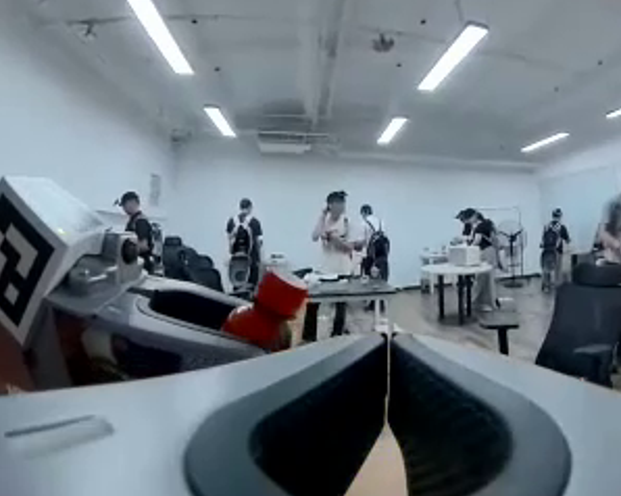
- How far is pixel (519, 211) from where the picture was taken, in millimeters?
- 5307 millimeters
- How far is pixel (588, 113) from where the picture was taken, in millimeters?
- 4069 millimeters
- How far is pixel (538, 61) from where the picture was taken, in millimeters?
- 3145 millimeters
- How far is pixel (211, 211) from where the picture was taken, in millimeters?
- 6060 millimeters
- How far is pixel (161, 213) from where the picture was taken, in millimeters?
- 5943 millimeters
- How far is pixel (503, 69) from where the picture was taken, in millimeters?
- 3512 millimeters
